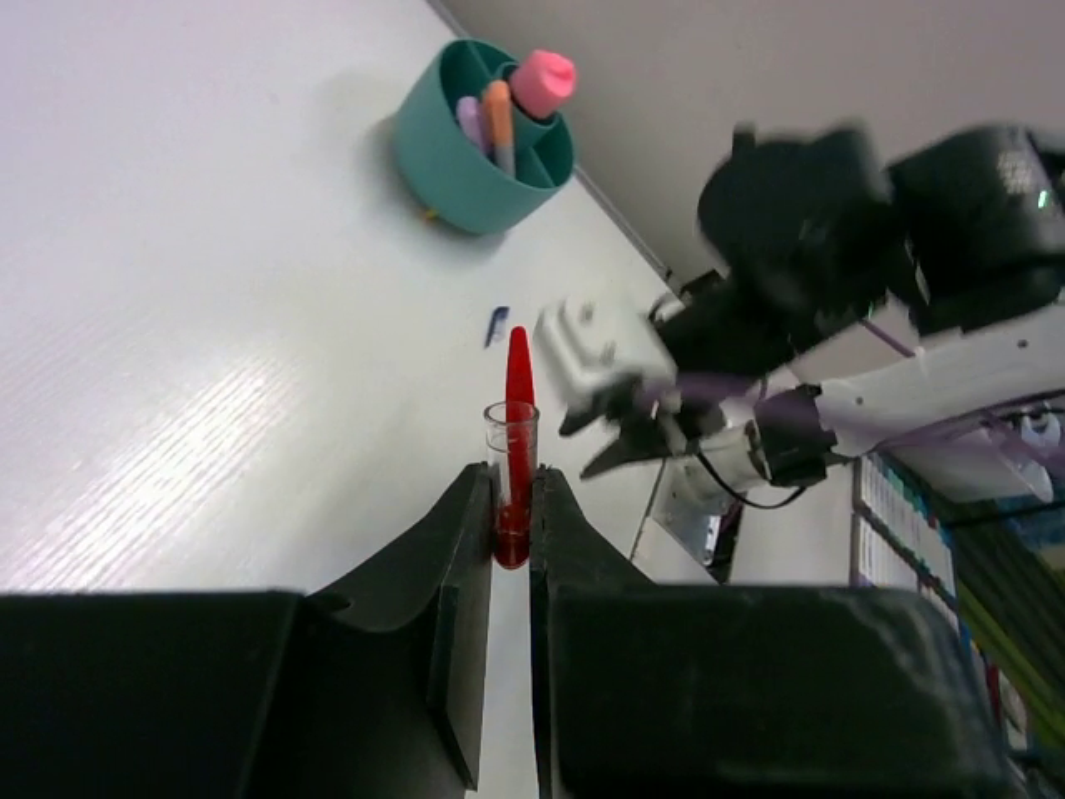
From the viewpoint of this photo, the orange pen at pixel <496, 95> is 18.8 inches away.
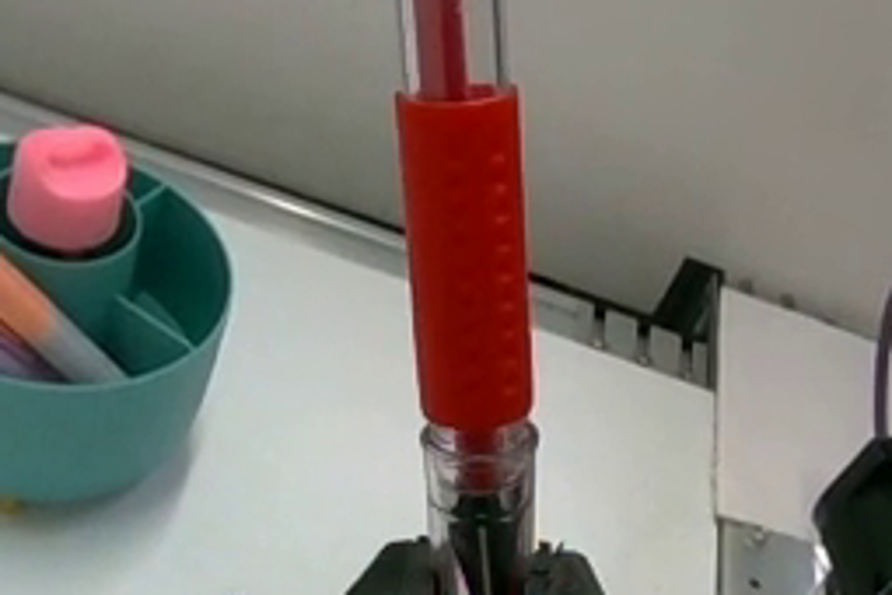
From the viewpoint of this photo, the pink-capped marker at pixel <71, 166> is 20.6 inches away.
